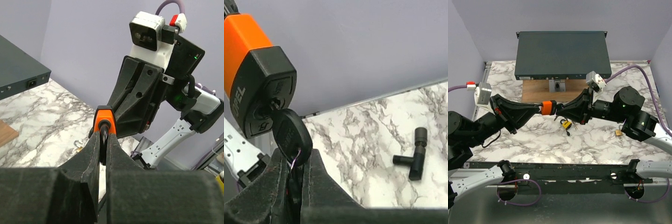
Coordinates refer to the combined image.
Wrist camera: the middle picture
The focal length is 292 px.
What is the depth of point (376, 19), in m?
0.69
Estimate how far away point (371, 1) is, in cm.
65.7
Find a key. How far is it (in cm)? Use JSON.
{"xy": [293, 136], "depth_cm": 11.8}
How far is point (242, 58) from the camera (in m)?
0.12
